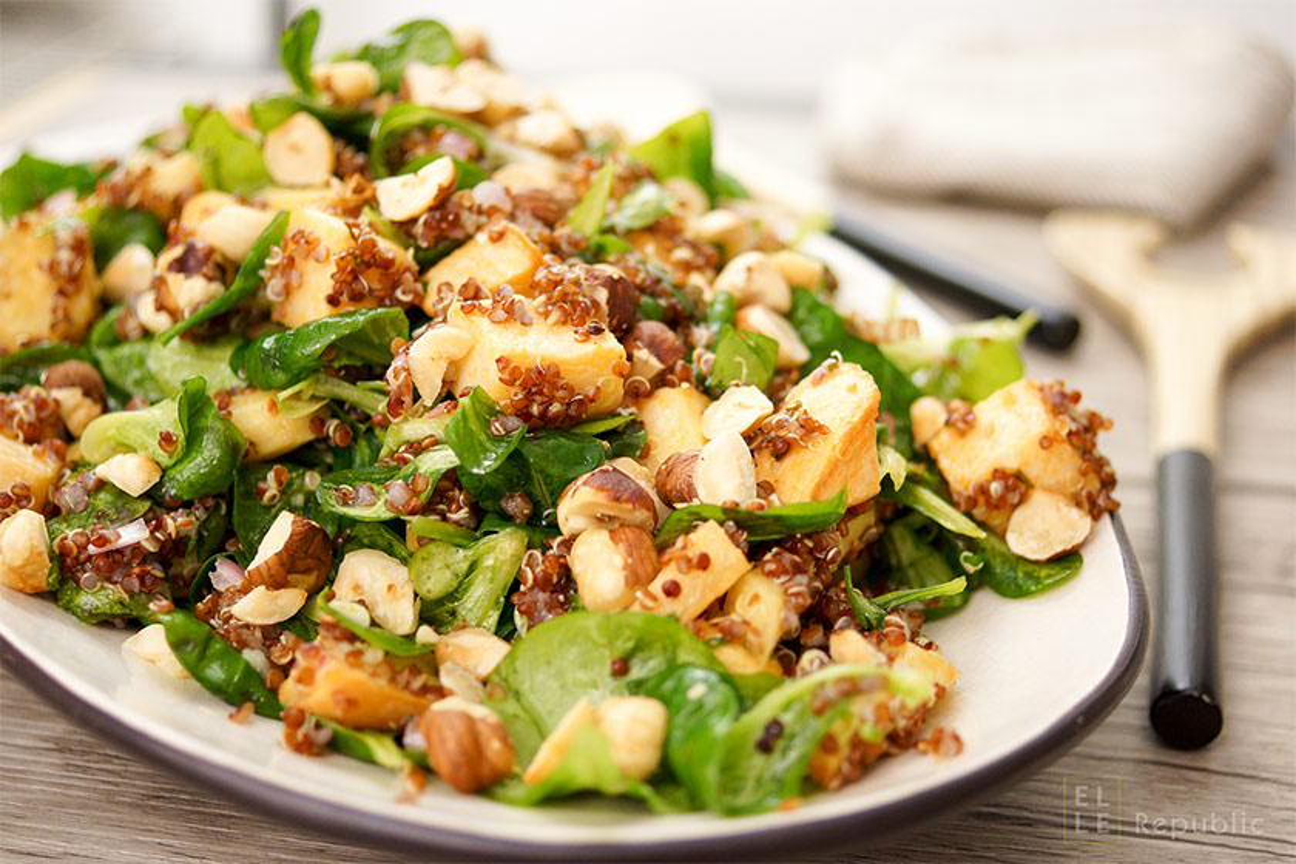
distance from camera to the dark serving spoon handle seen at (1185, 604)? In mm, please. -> 318 millimeters
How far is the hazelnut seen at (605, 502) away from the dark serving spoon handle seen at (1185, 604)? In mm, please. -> 119 millimeters
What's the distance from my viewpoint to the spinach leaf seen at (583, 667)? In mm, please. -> 251 millimeters
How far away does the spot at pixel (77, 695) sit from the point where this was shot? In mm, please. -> 243 millimeters
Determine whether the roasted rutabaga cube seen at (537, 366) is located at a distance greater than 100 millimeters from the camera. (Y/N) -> Y
